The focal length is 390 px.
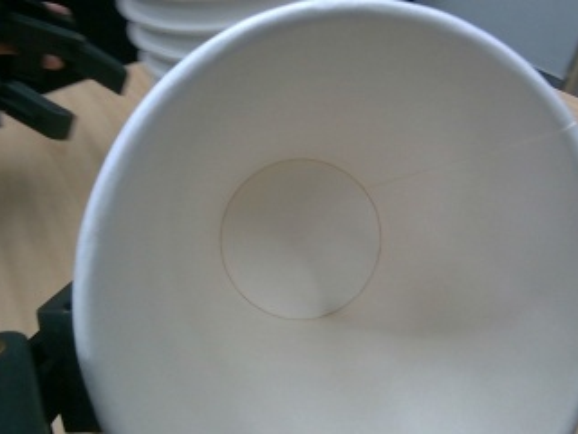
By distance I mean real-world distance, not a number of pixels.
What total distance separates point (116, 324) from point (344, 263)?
64 mm

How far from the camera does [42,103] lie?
10.03 inches

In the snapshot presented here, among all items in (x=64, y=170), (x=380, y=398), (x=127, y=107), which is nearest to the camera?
(x=380, y=398)

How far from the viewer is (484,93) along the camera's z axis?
0.067 m

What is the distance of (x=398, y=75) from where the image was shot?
0.071 m

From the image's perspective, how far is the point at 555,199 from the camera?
0.067 m

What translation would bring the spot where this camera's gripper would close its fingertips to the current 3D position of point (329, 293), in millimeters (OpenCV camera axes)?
(-4, 15, -1)

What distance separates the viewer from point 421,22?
6.0cm

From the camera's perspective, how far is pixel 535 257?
71 mm

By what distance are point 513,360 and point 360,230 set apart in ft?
0.164

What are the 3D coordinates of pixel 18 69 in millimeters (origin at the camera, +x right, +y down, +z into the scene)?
(-201, -110, 305)

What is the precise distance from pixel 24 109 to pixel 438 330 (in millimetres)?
275

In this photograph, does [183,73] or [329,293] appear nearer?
[183,73]

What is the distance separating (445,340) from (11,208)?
40.8 cm

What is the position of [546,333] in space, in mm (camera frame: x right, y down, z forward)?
(48, 22, 70)

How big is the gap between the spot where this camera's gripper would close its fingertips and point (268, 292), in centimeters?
2.6

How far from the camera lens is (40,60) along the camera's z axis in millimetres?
306

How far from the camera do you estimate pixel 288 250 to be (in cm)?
11.4

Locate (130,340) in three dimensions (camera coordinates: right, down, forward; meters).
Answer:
(-0.025, 0.020, 0.065)

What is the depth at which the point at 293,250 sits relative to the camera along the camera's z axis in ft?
0.375

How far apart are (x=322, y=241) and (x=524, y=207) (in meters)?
0.054

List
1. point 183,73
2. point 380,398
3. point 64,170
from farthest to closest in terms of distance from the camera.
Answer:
point 64,170 → point 380,398 → point 183,73

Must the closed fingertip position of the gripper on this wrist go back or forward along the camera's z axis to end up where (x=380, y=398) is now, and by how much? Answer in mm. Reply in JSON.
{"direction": "back", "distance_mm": 26}

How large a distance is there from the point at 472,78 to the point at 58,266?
33.8 centimetres

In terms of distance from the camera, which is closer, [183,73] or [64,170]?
[183,73]

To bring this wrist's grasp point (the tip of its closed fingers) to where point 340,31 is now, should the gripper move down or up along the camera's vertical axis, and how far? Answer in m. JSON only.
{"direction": "up", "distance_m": 0.036}

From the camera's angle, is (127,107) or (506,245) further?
(127,107)
